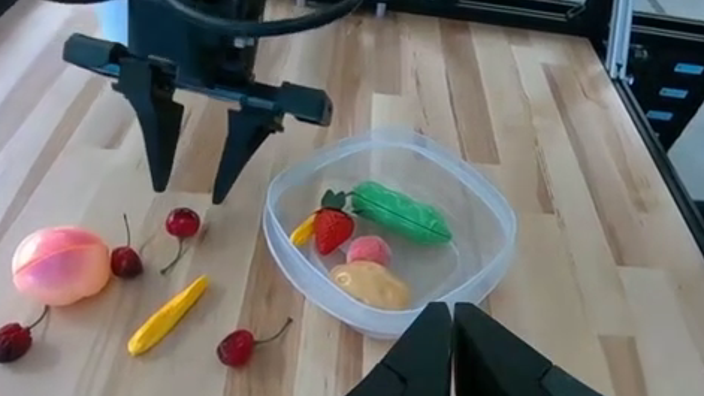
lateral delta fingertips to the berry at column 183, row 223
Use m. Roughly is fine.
About 0.19 meters to the left.
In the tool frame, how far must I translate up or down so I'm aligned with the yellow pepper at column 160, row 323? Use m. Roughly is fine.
Go 0.10 meters down.
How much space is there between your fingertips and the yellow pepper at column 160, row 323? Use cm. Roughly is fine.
My estimate: 28 centimeters.
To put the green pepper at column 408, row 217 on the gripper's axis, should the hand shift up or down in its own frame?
Go down.
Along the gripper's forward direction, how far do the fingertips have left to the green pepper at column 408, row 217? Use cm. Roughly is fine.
Approx. 28 centimeters.
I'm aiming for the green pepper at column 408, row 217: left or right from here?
Pretty sure it's left.
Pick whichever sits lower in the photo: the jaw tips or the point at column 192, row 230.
In the photo, the jaw tips appear lower than the point at column 192, row 230.
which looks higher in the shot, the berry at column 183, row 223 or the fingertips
In the shot, the berry at column 183, row 223 appears higher than the fingertips.
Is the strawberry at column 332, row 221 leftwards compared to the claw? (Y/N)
Y
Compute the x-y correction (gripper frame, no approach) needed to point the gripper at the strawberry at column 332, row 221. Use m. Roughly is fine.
It's 0.08 meters to the left and 0.06 meters down in the gripper's frame.
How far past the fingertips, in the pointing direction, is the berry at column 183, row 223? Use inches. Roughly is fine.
Roughly 10 inches.
